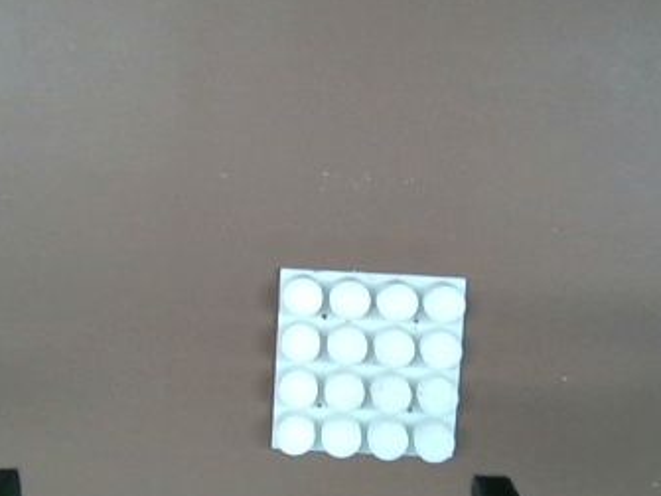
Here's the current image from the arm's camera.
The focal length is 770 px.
Looking through the camera, point x=261, y=398 is about 53.9 cm away.
The estimated depth of point x=514, y=305 from the camera is 53.4 cm.
The distance from the camera to point x=200, y=78 comes out to 50.8 cm.
Measured from the camera, point x=293, y=287 is 51.8 cm away.
By my estimate, point x=437, y=382 is 52.5 cm from the camera.
Along the camera's viewing axis, point x=95, y=315 is 52.8 cm out.
The picture puts point x=113, y=323 at a depth of 52.9 cm.
